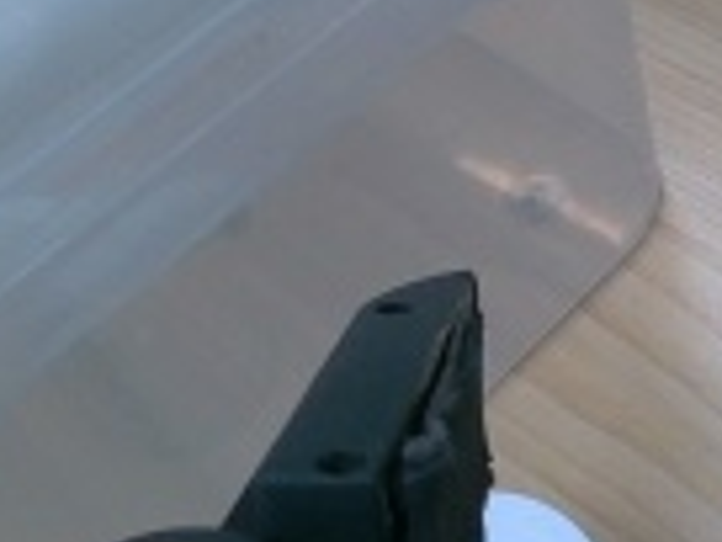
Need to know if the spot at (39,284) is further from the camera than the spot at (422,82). no
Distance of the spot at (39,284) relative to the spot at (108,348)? 2.4 cm
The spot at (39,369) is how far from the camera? 15.5 cm
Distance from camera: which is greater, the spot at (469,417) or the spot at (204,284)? the spot at (204,284)
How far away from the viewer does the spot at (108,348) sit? 17.4 cm
